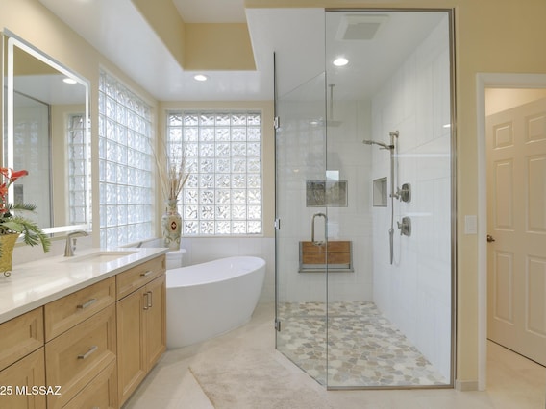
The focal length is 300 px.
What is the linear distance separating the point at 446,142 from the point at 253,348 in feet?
7.20

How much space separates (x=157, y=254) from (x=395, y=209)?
6.31 ft

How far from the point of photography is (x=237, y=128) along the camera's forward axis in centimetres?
389

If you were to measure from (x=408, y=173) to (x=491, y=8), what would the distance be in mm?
1200

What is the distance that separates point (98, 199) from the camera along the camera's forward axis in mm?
2623

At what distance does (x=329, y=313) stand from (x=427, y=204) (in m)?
1.17

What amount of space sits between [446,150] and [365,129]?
0.70m

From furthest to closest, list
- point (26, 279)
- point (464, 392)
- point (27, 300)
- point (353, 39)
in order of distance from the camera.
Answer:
point (353, 39)
point (464, 392)
point (26, 279)
point (27, 300)

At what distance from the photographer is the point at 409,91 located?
241 cm

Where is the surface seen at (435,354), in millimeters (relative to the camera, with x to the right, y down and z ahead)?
(1176, 1084, 2117)

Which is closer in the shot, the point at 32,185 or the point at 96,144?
the point at 32,185

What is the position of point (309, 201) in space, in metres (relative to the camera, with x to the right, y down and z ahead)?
(0.32, -0.03, 2.60)

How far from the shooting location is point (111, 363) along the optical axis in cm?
159

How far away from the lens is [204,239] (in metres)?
3.79

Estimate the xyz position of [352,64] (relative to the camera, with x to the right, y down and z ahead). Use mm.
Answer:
(642, -1128, 2394)

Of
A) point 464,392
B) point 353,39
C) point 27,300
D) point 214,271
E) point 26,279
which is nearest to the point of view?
point 27,300

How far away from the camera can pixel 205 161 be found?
389 cm

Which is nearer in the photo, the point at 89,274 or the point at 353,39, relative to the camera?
the point at 89,274

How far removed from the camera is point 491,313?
2.60 m

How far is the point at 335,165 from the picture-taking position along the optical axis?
2.50 meters

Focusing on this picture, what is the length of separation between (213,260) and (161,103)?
209 centimetres

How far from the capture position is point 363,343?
7.76ft

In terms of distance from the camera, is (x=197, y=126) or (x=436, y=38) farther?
(x=197, y=126)
